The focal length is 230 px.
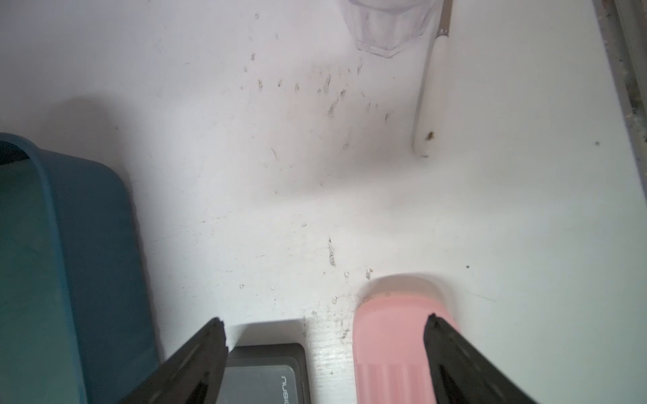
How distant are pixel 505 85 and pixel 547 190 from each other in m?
0.078

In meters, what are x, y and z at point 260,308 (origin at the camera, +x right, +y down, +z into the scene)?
(-0.054, 0.086, 0.194)

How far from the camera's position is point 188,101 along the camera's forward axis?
0.209 meters

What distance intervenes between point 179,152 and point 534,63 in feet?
0.966

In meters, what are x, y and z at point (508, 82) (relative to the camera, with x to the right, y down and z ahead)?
(0.137, -0.081, 0.168)

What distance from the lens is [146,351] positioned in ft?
0.631

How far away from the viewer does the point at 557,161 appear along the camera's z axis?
16.2 centimetres

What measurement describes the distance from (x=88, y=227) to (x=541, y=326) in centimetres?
33.3

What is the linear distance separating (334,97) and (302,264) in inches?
5.20

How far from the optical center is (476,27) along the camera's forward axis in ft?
0.561

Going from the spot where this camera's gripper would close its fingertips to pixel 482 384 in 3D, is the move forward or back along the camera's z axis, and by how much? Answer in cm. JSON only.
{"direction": "back", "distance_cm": 3.1}

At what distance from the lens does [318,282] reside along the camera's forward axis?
18.7cm

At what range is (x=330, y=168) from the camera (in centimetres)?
18.7

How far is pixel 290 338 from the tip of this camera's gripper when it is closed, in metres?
0.114

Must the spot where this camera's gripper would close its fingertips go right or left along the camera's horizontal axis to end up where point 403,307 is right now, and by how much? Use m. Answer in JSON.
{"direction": "right", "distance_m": 0.057}

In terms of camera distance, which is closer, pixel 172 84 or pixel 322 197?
pixel 322 197

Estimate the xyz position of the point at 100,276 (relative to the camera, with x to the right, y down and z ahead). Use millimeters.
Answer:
(-164, 52, 167)

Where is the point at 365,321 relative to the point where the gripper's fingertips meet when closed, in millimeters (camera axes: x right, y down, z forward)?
(29, 31, 70)

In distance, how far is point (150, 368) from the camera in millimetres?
193

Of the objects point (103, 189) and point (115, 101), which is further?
point (115, 101)

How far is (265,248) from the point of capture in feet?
0.638

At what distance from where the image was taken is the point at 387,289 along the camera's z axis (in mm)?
179

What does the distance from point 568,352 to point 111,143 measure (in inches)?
16.25

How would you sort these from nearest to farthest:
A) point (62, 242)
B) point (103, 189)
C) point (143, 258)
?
1. point (62, 242)
2. point (103, 189)
3. point (143, 258)

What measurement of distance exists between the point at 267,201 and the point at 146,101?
5.93 inches

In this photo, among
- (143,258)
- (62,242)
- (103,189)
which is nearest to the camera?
(62,242)

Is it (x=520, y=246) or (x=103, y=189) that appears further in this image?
(x=103, y=189)
